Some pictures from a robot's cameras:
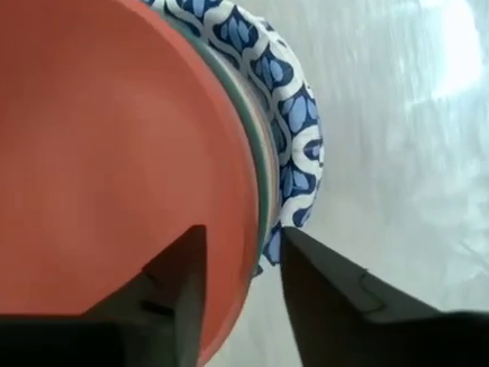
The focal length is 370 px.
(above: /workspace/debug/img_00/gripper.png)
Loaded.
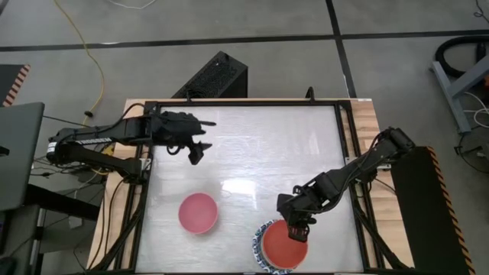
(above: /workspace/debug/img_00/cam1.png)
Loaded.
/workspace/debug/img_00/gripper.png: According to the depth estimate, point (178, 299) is 6 cm from the camera.
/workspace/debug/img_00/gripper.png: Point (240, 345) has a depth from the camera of 30 cm.
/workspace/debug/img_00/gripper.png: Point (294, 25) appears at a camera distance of 24 cm.
